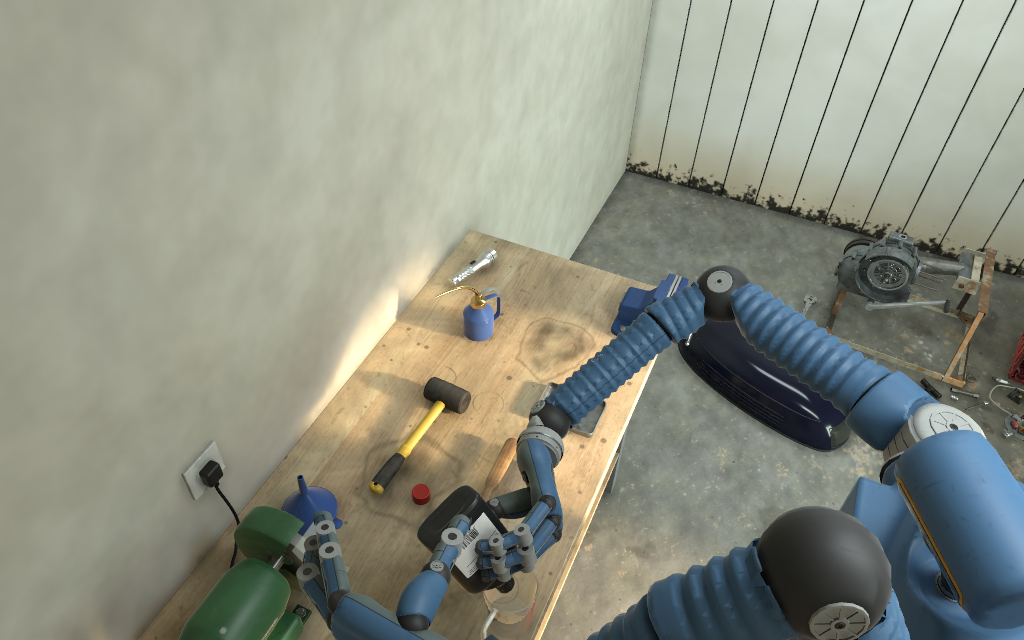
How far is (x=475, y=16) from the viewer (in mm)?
1878

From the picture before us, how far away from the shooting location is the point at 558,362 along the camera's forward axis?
75.20 inches

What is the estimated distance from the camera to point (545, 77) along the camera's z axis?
98.05 inches

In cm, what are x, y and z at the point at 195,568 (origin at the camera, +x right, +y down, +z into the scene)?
(-61.4, 48.2, 149.1)

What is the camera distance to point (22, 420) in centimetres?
101.2

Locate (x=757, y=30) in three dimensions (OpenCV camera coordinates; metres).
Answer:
(1.085, -1.279, 3.395)

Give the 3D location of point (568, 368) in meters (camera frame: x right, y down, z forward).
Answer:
(0.139, 0.120, 1.896)

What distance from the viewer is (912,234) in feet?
12.125

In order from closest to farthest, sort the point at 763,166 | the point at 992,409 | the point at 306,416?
the point at 306,416, the point at 992,409, the point at 763,166

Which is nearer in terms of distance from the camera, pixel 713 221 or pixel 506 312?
pixel 506 312

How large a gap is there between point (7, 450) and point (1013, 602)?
1.207 meters

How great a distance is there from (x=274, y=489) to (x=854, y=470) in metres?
2.117

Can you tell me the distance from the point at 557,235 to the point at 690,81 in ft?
3.618

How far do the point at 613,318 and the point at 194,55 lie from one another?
4.069ft

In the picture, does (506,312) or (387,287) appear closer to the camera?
(387,287)

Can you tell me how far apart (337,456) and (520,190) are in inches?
49.52

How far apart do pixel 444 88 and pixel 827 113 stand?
2.333 meters

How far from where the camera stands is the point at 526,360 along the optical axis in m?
1.911

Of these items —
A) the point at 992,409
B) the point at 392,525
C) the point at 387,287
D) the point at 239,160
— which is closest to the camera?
the point at 239,160

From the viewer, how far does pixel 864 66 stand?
3.307 meters

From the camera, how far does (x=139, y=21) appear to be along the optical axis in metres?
0.985

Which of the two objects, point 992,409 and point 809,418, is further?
point 992,409

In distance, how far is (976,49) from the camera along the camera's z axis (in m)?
3.091
